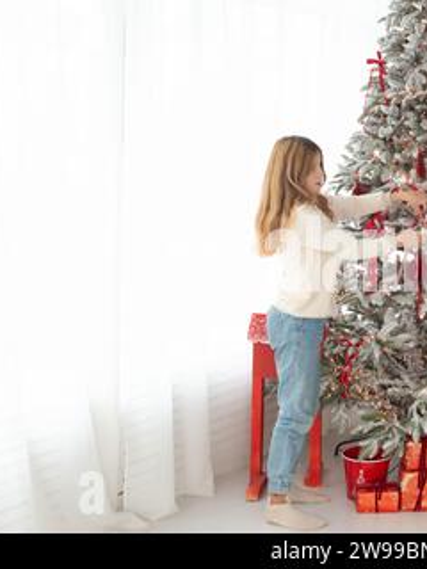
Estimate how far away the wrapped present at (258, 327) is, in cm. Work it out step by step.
Edges: (257, 312), (257, 343)
Actual size ≈ 13.3 cm
Size in the image = 343 − 312 = 31 px
Focal length ≈ 1110 px
Distance from the camera = focal length × actual size / size in the image = 1110 × 13.3 / 31 = 476.2 cm
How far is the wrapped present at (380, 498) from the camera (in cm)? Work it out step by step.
Edges: (355, 498), (400, 497)
Actual size ≈ 18.9 cm
Size in the image = √((400 − 355)² + (498 − 497)²) = 45 px
Distance from the camera = focal length × actual size / size in the image = 1110 × 18.9 / 45 = 466.2 cm
